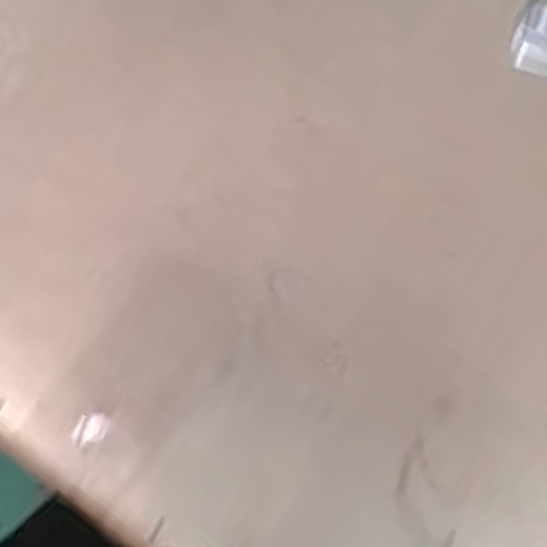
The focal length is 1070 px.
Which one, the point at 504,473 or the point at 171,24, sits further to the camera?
the point at 171,24

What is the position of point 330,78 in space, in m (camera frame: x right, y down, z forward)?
(0.024, -0.083, 0.454)

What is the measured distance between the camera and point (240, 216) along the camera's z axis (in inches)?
16.96

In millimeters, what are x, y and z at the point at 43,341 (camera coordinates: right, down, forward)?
(-88, 26, 408)

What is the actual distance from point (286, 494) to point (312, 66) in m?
0.180

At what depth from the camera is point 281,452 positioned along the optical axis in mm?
398

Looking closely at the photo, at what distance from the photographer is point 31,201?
428 millimetres

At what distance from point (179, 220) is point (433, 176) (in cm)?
10.6

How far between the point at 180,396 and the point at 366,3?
0.635 ft

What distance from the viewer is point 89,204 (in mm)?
430

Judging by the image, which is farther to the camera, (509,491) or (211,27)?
(211,27)

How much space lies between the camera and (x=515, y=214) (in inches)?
17.40

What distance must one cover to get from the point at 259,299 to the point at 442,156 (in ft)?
0.326

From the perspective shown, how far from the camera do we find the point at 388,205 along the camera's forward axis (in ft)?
1.429

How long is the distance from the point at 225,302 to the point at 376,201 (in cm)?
7.5

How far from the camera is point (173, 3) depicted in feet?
1.541

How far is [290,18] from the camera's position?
465 mm

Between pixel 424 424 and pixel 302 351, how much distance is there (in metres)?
0.052

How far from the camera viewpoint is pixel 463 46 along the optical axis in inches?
18.46

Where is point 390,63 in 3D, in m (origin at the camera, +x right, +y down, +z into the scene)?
(0.050, -0.091, 0.460)

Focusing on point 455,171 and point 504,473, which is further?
point 455,171
